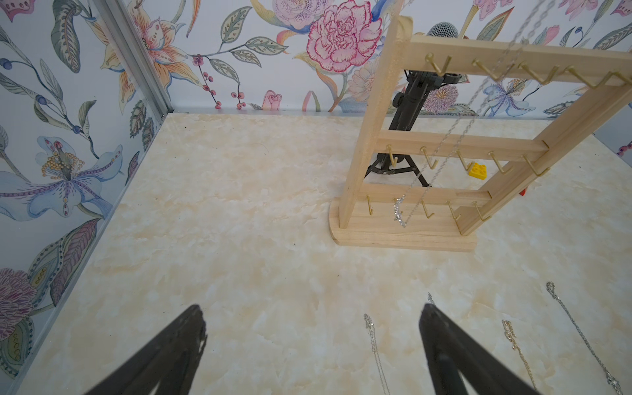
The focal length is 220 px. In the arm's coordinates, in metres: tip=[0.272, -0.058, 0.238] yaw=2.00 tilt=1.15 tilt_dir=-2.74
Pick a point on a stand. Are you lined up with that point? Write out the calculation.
Stand: pixel (376, 119)
Going straight down, the gripper lands at: (301, 360)
Gap right in the image ≈ 0.064 m
Gap up in the image ≈ 0.173 m
Image right, in the arm's axes = (cos(yaw), sin(yaw)) = (cos(2.00), sin(2.00)) = (-0.416, 0.909)
Image up, in the arm's axes = (-sin(yaw), cos(yaw)) = (-0.909, -0.416)
Move = gap right × image right + gap up × image up = 0.064 × (-0.416, 0.909) + 0.173 × (-0.909, -0.416) = (-0.184, -0.014) m
Goal = tip + move = (0.272, -0.058) + (-0.184, -0.014) = (0.088, -0.072) m
Length of the move = √((-0.184)² + (-0.014)²) = 0.185 m
Lined up (within 0.02 m)? 0.185 ≥ 0.02, so no
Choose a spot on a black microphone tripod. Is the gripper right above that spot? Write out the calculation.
Black microphone tripod: pixel (407, 113)
Going straight down, the gripper lands at: (301, 360)
Gap right in the image ≈ 0.151 m
Gap up in the image ≈ 0.286 m
Image right, in the arm's axes = (cos(yaw), sin(yaw)) = (cos(2.00), sin(2.00)) = (-0.416, 0.909)
Image up, in the arm's axes = (-sin(yaw), cos(yaw)) = (-0.909, -0.416)
Move = gap right × image right + gap up × image up = 0.151 × (-0.416, 0.909) + 0.286 × (-0.909, -0.416) = (-0.323, 0.018) m
Goal = tip + move = (0.272, -0.058) + (-0.323, 0.018) = (-0.051, -0.040) m
Length of the move = √((-0.323)² + 0.018²) = 0.324 m
Lined up (within 0.02 m)? 0.324 ≥ 0.02, so no
